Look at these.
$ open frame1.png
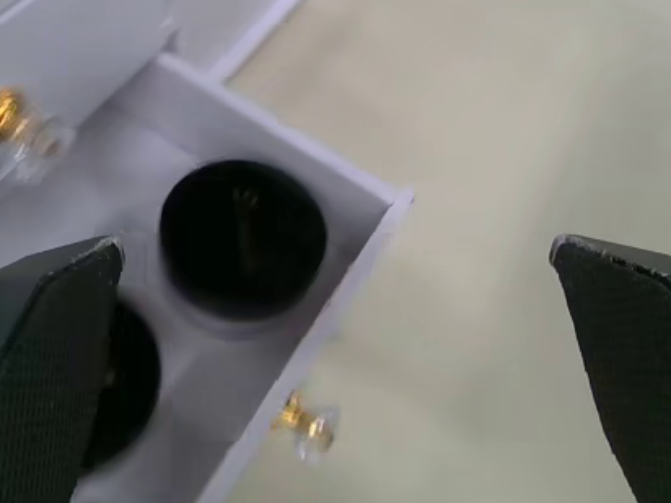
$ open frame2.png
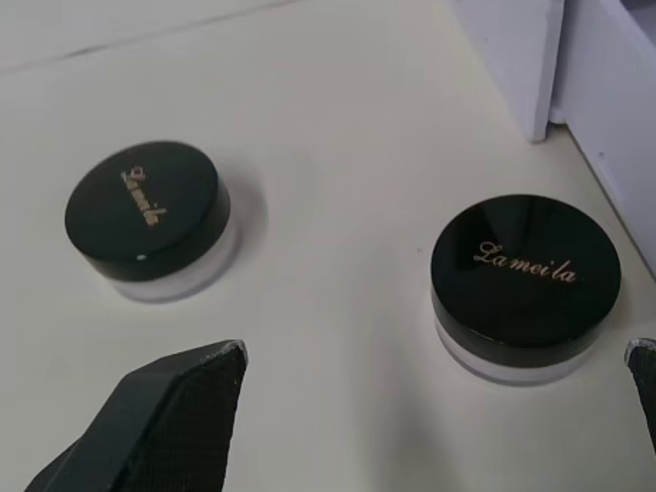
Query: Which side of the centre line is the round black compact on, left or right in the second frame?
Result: Right
